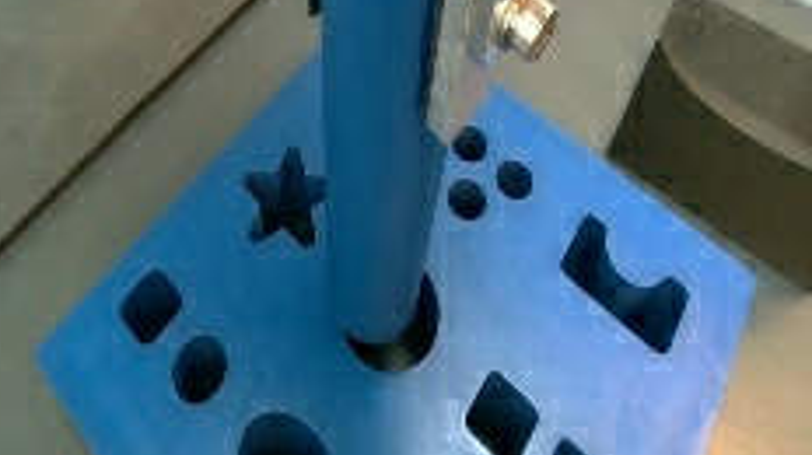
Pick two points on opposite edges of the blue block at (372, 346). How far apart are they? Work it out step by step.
True span ~ 26.6 cm
Endpoints: (88, 298), (716, 404)
Span in the image = sqrt((716 - 88)**2 + (404 - 298)**2) = 637 px
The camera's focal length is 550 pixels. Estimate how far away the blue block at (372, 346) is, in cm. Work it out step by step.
Distance = focal length * true span / span in the image = 550 * 26.6 / 637 = 23.0 cm
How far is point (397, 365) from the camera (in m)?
0.268
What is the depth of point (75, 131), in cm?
32.5
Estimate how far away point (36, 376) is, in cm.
27.6
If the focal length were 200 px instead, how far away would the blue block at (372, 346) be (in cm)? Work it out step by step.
Distance = focal length * true span / span in the image = 200 * 26.6 / 637 = 8.4 cm
